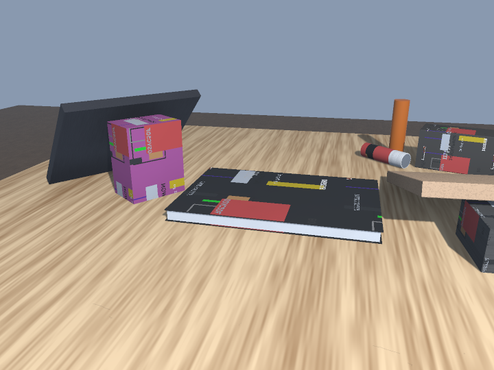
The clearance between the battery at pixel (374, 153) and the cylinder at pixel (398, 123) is 0.014 metres.
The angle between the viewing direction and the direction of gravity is 70 degrees.
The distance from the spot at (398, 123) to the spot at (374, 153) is 0.053 metres.
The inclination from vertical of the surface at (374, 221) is 90 degrees.
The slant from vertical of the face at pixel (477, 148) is 0 degrees.
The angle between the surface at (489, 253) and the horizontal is 90 degrees.
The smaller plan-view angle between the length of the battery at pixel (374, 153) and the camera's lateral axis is 56 degrees.
